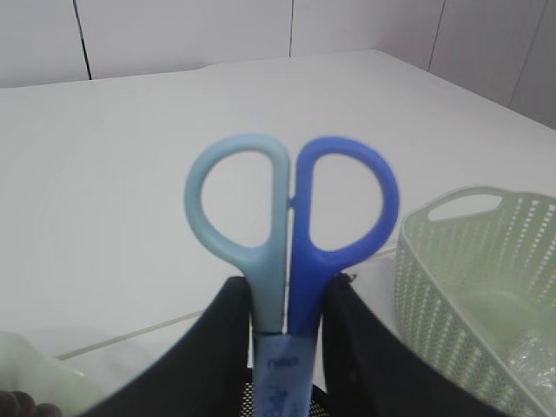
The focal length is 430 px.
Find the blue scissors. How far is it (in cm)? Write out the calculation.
Location: (261, 264)
Opposite edges: (194, 232), (387, 238)
Size in the image = sqrt((387 - 194)^2 + (238 - 232)^2) = 193 px
True size: about 5.2 cm
Depth = focal length * true size / size in the image = 430 * 5.2 / 193 = 11.6 cm
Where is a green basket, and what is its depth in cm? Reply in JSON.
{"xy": [475, 274], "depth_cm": 35.9}
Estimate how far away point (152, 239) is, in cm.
40.5
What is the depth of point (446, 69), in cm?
110.5
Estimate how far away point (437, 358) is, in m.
0.26
